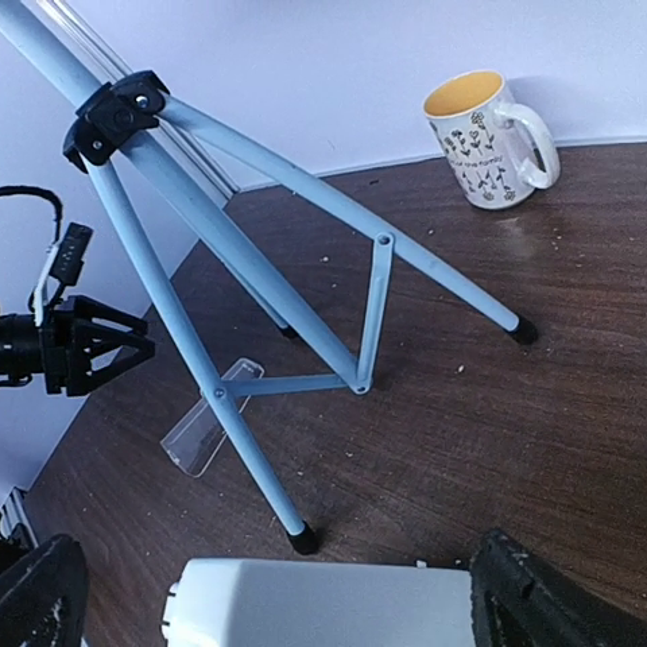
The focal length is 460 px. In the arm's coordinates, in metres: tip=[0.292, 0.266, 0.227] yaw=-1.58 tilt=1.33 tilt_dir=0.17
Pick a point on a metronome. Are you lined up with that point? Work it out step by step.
Metronome: pixel (317, 607)
Going straight down, the gripper lands at: (489, 635)
Gap right in the picture ~ -0.019 m
Gap up in the picture ~ 0.002 m
Picture right, in the arm's axes = (cos(yaw), sin(yaw)) = (cos(-1.58), sin(-1.58)) = (-0.009, -1.000)
Picture up, in the arm's axes = (-sin(yaw), cos(yaw)) = (1.000, -0.009)
Move = gap right * picture right + gap up * picture up = -0.019 * (-0.009, -1.000) + 0.002 * (1.000, -0.009) = (0.002, 0.019) m
Target = tip + move = (0.292, 0.266) + (0.002, 0.019) = (0.294, 0.285) m
Length of the move = sqrt(0.002**2 + 0.019**2) = 0.019 m
Lined up (within 0.02 m)? 0.019 < 0.02, so yes
